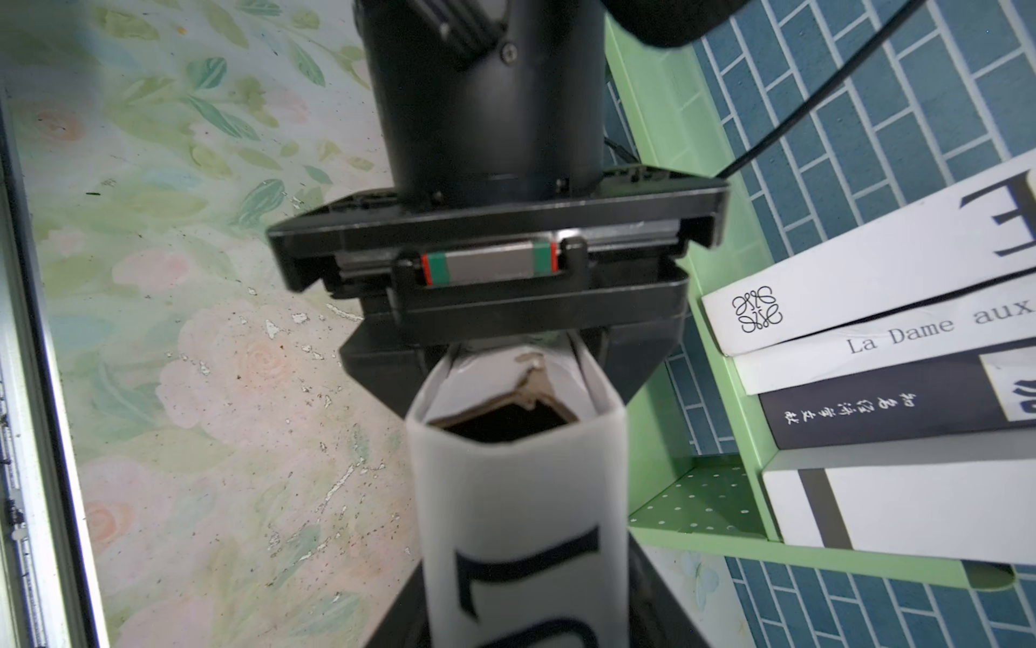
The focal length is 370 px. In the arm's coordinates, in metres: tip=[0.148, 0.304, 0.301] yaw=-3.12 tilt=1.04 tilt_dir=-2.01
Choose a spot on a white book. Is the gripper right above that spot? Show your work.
White book: at (958, 239)
Spot straight below the gripper: (313, 524)
Offset right in the picture ≈ 0.163 m
Offset up in the picture ≈ 0.108 m
Picture right, in the arm's axes = (cos(yaw), sin(yaw)) = (cos(-3.12), sin(-3.12)) = (-1.000, -0.022)
Picture up, in the arm's axes = (-sin(yaw), cos(yaw)) = (0.022, -1.000)
Move = offset right · picture right + offset up · picture up = 0.163 · (-1.000, -0.022) + 0.108 · (0.022, -1.000) = (-0.161, -0.112) m
New position = tip + move = (0.148, 0.304) + (-0.161, -0.112) = (-0.013, 0.192) m
Distance to move = √((-0.161)² + (-0.112)²) = 0.196 m
Lined up (within 0.02 m)? 0.196 ≥ 0.02, so no
